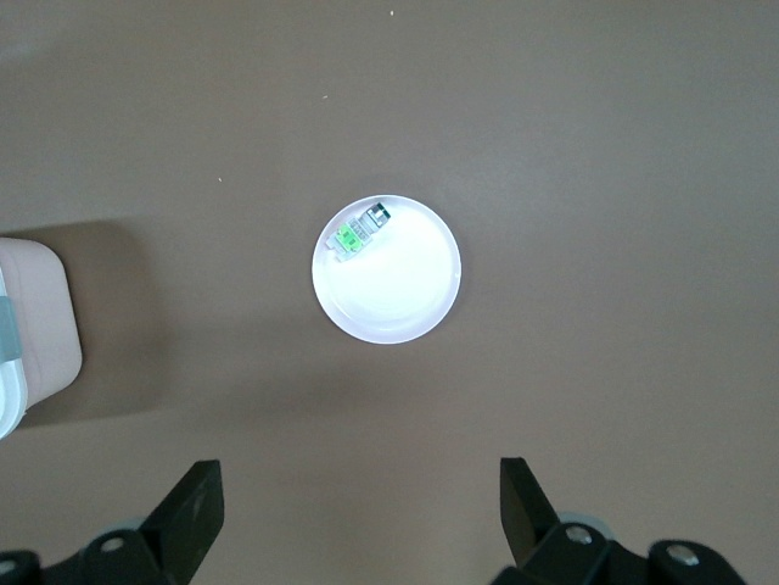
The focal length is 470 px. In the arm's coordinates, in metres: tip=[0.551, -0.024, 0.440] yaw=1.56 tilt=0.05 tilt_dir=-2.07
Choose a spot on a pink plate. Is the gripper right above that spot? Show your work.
Pink plate: pixel (396, 299)
Spot straight below the gripper: (395, 308)
Error right in the picture ~ 0.001 m
Error up in the picture ~ 0.012 m
Picture right, in the arm's axes = (cos(yaw), sin(yaw)) = (cos(1.56), sin(1.56)) = (0.011, 1.000)
Picture up, in the arm's axes = (-sin(yaw), cos(yaw)) = (-1.000, 0.011)
Move = error right * picture right + error up * picture up = 0.001 * (0.011, 1.000) + 0.012 * (-1.000, 0.011) = (-0.012, 0.001) m
Goal = tip + move = (0.551, -0.024) + (-0.012, 0.001) = (0.539, -0.023) m
Length of the move = sqrt((-0.012)**2 + 0.001**2) = 0.012 m
Lined up (within 0.02 m)? 0.012 < 0.02, so yes
